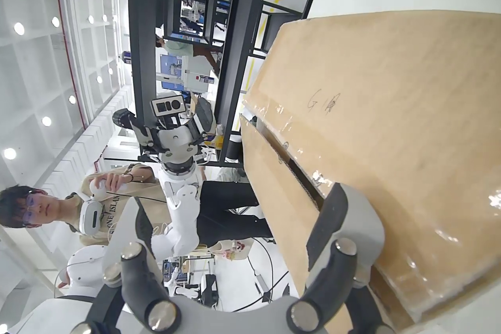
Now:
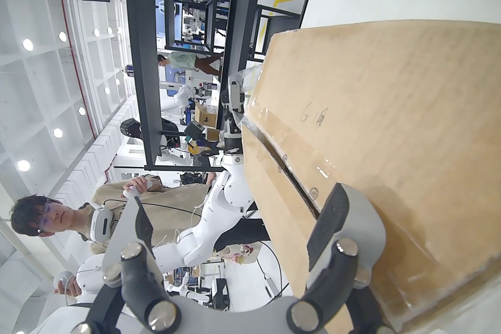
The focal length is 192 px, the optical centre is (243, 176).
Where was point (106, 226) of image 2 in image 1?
[96, 219]
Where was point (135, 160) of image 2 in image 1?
[125, 153]
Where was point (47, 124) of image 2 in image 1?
[36, 112]
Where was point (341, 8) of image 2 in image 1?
[348, 5]
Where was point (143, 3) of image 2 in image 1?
out of view
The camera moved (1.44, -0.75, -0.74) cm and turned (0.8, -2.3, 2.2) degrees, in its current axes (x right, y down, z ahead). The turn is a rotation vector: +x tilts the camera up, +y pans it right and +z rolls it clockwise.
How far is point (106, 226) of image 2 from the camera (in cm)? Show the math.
In image 1: (96, 219)
Lens distortion: small
With the camera's turn undone = (96, 219) rotated by (-0.8, 2.3, -2.2) degrees = (109, 226)
Disparity in x = 109 - 106 = 3 px, too small to triangulate
Estimated depth ≈ 90.9 cm
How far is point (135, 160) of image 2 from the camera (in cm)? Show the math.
In image 1: (125, 153)
Lens distortion: small
With the camera's turn undone = (125, 153) rotated by (-0.8, 2.3, -2.2) degrees = (135, 161)
Disparity in y = 161 - 160 = 1 px, too small to triangulate
Estimated depth ≈ 527.5 cm
